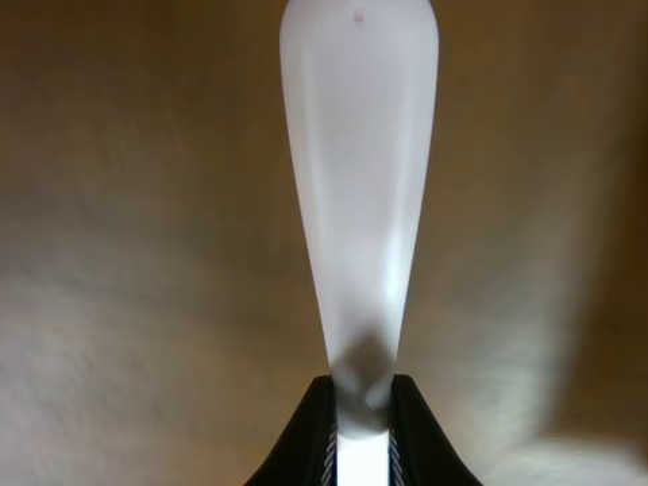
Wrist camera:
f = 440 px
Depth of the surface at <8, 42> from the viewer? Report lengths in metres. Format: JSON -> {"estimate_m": 0.137}
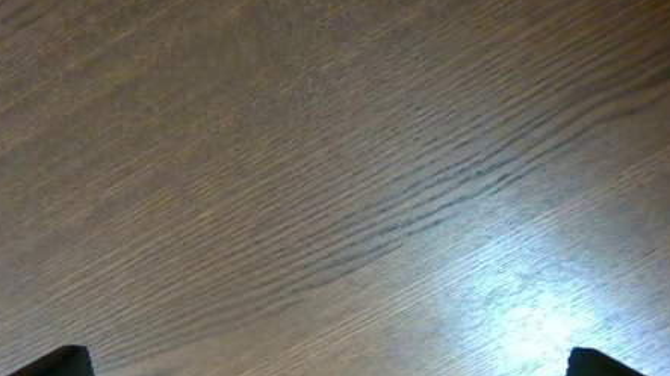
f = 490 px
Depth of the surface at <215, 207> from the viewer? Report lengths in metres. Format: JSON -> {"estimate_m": 0.229}
